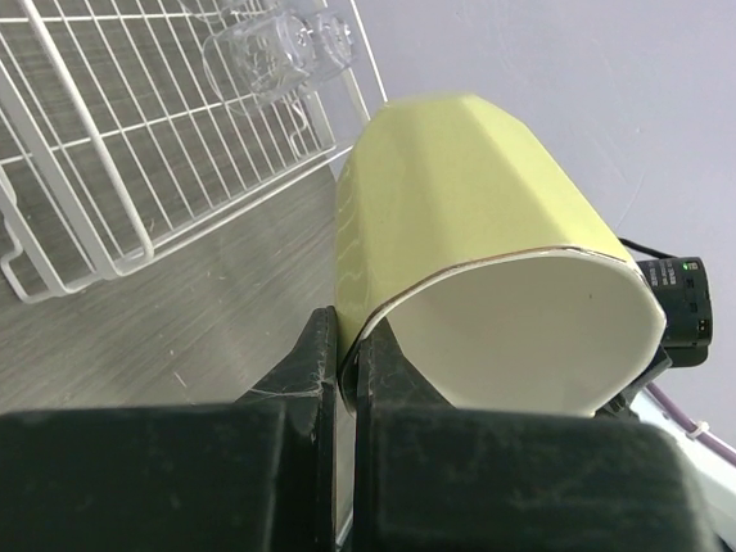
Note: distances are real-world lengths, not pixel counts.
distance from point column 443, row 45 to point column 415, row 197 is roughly 58 cm
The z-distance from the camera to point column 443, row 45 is 64 cm.
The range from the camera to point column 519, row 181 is 13 cm.
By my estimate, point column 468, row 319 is 17 cm from the camera.
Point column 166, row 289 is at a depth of 43 cm.
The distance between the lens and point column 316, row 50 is 48 cm.
